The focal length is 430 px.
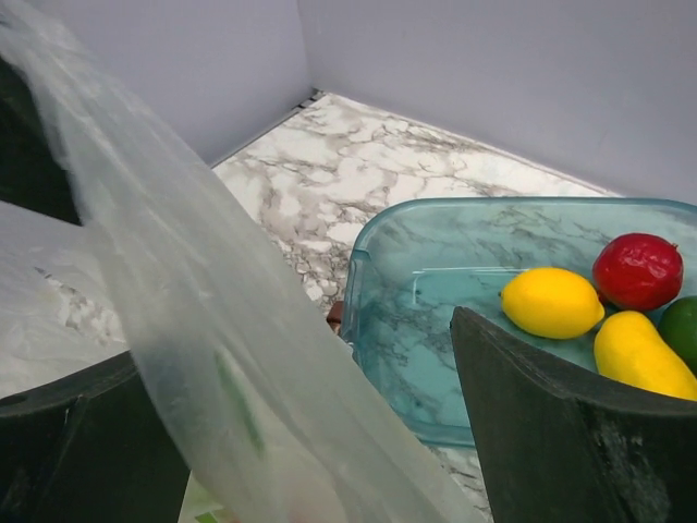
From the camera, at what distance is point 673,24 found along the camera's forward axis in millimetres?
414

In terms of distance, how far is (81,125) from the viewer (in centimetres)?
7.6

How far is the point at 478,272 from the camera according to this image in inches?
19.09

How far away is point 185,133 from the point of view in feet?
2.179

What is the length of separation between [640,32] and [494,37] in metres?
0.162

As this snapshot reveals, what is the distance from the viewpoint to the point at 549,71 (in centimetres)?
51.8

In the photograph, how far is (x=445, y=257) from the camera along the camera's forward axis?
0.504 meters

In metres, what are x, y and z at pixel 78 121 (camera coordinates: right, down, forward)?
(-0.049, -0.026, 0.076)

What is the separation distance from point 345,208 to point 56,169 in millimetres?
504

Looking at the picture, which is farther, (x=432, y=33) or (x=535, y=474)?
(x=432, y=33)

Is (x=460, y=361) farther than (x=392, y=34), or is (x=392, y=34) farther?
(x=392, y=34)

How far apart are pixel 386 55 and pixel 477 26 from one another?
164 mm

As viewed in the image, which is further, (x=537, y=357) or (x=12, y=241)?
(x=12, y=241)

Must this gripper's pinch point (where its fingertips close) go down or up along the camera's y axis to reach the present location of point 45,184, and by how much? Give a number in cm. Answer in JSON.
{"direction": "up", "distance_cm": 3.4}

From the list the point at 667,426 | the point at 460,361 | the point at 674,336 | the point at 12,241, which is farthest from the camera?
the point at 12,241

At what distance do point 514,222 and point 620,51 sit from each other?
212 mm

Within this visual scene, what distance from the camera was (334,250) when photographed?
1.731ft

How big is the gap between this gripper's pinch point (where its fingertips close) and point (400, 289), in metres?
0.338

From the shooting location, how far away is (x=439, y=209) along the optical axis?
453mm

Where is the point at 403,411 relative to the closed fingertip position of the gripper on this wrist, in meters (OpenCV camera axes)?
(0.054, 0.115, 0.242)

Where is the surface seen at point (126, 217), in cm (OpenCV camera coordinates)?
(-4.3, -0.9, 8.2)

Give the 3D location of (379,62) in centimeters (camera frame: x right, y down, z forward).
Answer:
(4.5, -32.2, 68.1)

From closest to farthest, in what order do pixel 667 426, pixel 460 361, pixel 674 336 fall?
pixel 667 426
pixel 460 361
pixel 674 336

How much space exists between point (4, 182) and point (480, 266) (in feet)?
1.521

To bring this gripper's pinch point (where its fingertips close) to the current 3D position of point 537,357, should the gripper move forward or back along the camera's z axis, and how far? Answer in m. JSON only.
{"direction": "back", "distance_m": 0.052}

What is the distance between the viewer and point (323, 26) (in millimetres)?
709

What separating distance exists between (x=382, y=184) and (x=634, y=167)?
31.5 centimetres
